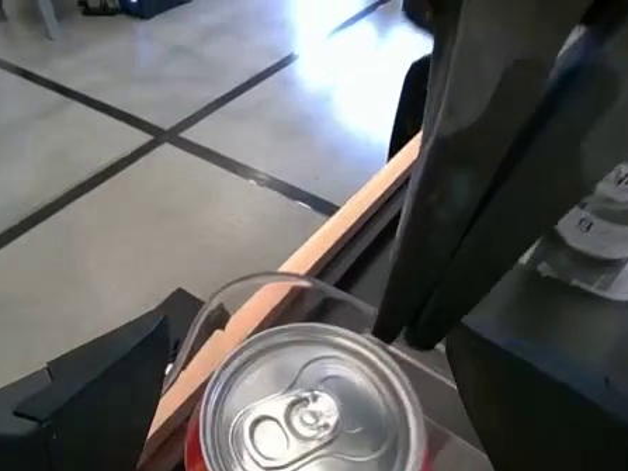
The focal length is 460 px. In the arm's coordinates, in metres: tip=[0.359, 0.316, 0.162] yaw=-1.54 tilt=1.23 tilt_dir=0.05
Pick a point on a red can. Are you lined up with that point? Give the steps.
Red can: pixel (308, 423)
Going straight down, the gripper lands at: (312, 373)
Offset right in the picture ≈ -0.001 m
Offset up in the picture ≈ -0.014 m
Picture right, in the arm's axes = (cos(yaw), sin(yaw)) = (cos(-1.54), sin(-1.54)) = (0.031, -1.000)
Picture up, in the arm's axes = (-sin(yaw), cos(yaw)) = (1.000, 0.031)
Move = offset right * picture right + offset up * picture up = -0.001 * (0.031, -1.000) + (-0.014) * (1.000, 0.031) = (-0.014, 0.001) m
Goal = tip + move = (0.359, 0.316) + (-0.014, 0.001) = (0.345, 0.317) m
Length of the move = sqrt((-0.014)^2 + 0.001^2) = 0.014 m
Lined up (within 0.02 m)? 0.014 < 0.02, so yes
